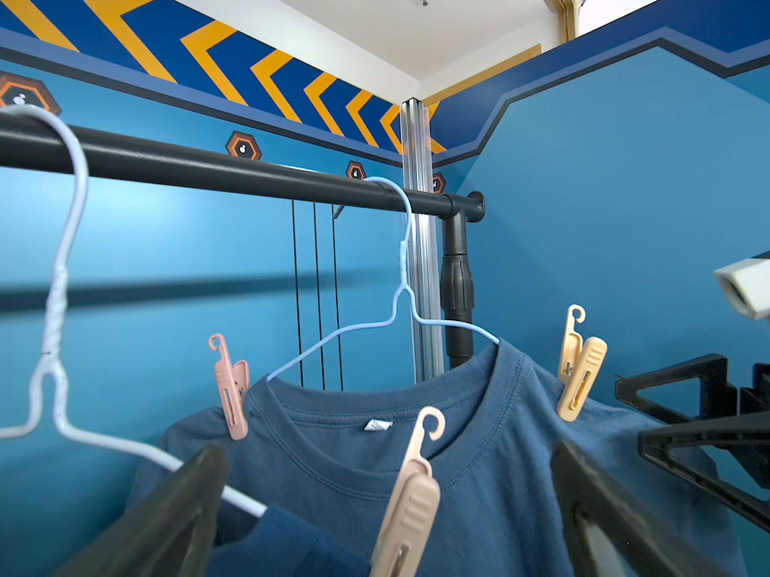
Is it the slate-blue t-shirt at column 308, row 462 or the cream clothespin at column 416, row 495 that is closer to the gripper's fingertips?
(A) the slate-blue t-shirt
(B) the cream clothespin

B

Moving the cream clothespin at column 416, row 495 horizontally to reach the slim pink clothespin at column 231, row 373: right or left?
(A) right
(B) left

B

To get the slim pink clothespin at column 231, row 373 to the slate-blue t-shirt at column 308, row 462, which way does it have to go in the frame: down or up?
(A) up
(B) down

B

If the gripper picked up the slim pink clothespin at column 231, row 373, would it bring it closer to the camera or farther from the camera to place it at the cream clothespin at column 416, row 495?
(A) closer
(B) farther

A

